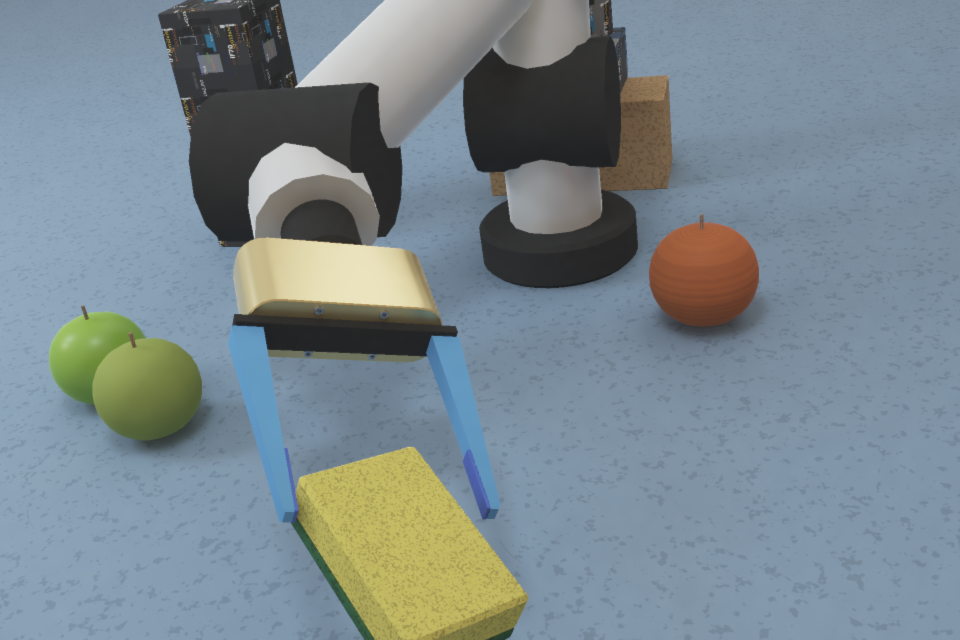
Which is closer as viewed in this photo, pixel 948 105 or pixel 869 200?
pixel 869 200

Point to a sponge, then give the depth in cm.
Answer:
(405, 553), 42.6 cm

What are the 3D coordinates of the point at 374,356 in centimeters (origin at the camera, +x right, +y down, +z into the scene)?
(-5.5, 1.9, 56.2)

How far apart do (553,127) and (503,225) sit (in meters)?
0.106

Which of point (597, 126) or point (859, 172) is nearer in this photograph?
point (597, 126)

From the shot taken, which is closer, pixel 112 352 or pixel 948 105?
pixel 112 352

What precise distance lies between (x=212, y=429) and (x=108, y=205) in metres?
0.501

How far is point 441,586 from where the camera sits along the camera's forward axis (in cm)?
41.8

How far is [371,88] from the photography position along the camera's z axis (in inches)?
25.45

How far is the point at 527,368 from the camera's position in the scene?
711 mm

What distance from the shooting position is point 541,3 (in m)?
0.747

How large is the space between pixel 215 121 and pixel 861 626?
44.5 cm

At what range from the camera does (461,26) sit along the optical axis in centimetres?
69.2

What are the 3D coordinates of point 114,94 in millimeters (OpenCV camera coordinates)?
(-520, -321, 1525)

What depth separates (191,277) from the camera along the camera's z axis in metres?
0.916

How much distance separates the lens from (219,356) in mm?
783

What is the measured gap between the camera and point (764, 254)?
0.813 m

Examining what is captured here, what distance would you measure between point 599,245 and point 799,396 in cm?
21.1
